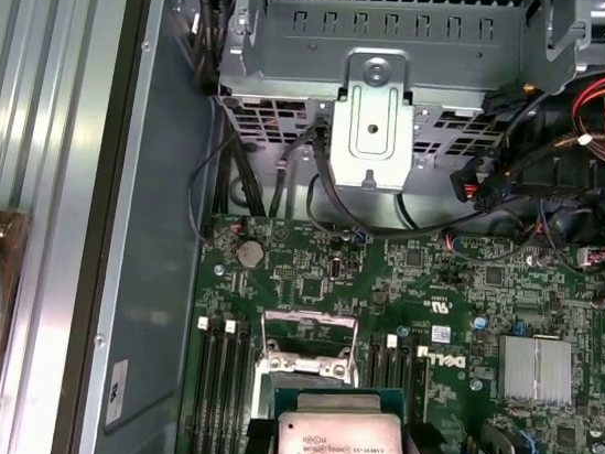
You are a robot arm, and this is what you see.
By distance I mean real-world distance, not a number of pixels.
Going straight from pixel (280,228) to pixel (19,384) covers 258 millimetres.
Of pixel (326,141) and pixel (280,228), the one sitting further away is pixel (280,228).
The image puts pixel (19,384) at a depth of 353 millimetres.
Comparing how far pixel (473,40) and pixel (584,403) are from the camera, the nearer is pixel (473,40).
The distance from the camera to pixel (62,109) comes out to 388 millimetres.
